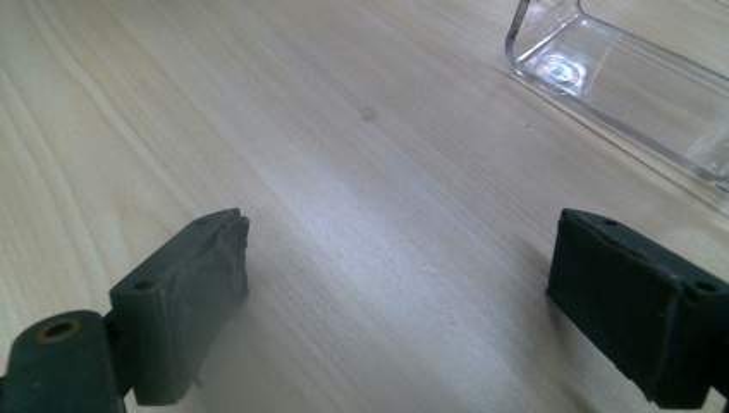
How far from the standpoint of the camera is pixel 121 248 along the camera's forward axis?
10.6 centimetres

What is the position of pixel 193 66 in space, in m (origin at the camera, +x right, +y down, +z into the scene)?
(-0.066, -0.054, 0.143)

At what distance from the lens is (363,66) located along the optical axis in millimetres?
141

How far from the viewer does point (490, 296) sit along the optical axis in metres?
0.099

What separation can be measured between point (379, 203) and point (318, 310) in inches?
1.40

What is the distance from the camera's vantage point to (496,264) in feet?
0.338

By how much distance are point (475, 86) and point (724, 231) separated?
0.283ft

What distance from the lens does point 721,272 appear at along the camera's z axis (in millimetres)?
101

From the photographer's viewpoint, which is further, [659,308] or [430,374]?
[430,374]

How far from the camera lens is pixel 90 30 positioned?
0.155 metres

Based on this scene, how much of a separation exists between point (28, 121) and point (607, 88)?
20.7 cm

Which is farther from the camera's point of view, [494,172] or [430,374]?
[494,172]

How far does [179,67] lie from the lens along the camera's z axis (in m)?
0.143

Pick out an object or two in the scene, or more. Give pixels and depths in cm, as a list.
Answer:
- organizer (619, 78): 13.7 cm

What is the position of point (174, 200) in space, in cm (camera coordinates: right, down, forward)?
(-5.8, -0.2, 11.4)

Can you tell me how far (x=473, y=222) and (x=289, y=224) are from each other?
5.4cm

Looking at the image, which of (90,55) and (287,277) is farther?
(90,55)

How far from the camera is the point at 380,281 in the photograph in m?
0.101
